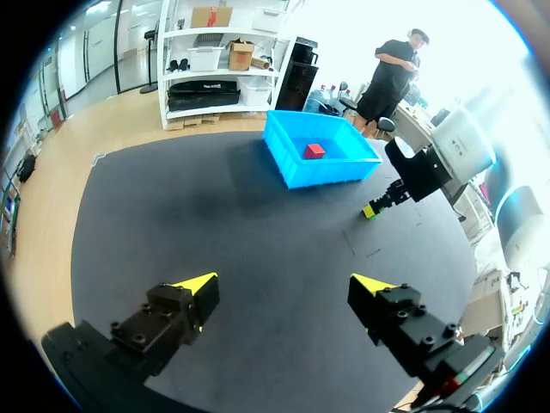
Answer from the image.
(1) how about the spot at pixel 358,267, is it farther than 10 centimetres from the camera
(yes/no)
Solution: yes
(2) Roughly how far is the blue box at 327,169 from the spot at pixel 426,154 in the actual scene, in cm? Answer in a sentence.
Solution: The blue box at 327,169 and the spot at pixel 426,154 are 18 centimetres apart.
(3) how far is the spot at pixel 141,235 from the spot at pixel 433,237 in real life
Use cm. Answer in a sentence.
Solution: The spot at pixel 141,235 lies at a distance from the spot at pixel 433,237 of about 66 centimetres.
